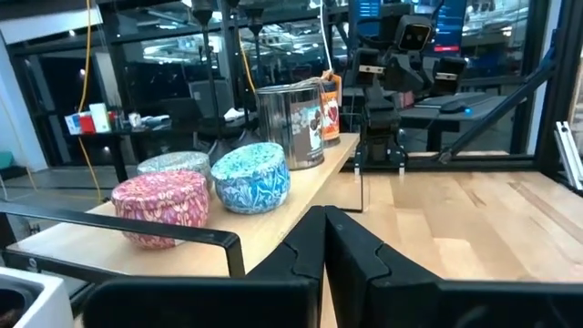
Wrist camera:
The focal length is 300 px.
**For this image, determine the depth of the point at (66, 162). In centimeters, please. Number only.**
384.6

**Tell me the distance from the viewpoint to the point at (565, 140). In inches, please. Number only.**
23.8

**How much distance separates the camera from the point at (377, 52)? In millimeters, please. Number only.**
499

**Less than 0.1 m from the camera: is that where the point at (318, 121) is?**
No

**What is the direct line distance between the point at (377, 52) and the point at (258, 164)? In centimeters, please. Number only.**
37.3

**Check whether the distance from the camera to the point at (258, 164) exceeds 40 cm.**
No

